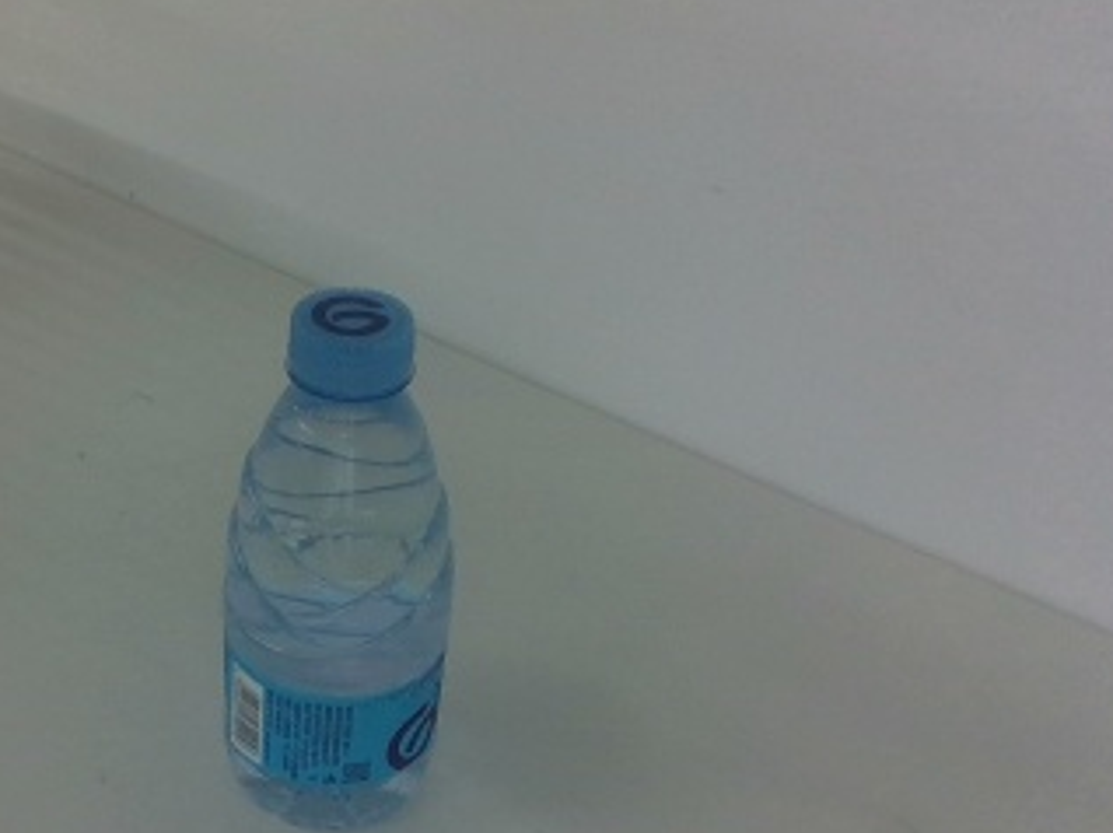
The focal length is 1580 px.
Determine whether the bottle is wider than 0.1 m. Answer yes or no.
No
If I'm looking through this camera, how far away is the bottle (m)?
0.408 m
